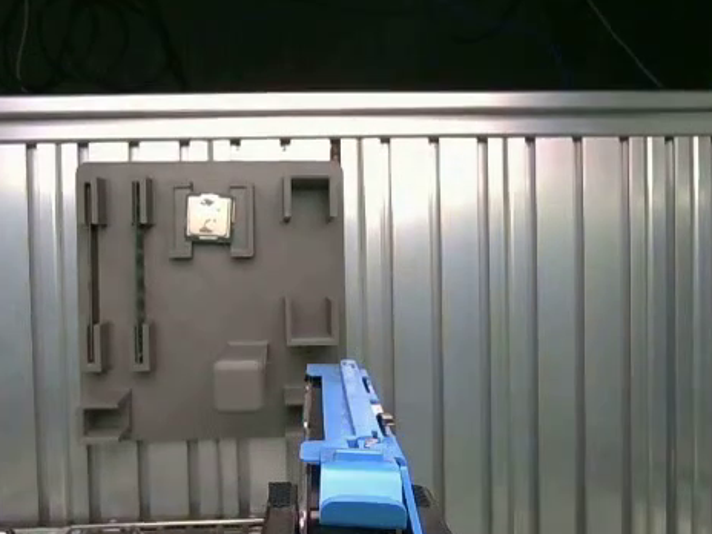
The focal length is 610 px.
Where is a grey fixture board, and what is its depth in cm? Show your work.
Pixel: (212, 261)
Endpoints: (209, 163), (213, 436)
Span in pixels = √((213 - 209)² + (436 - 163)²) = 273 px
Real span ≈ 21.3 cm
Distance = focal length × real span / span in pixels = 610 × 21.3 / 273 = 47.6 cm
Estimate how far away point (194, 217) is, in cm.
45.9
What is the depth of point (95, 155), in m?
0.471
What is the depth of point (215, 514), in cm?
48.1
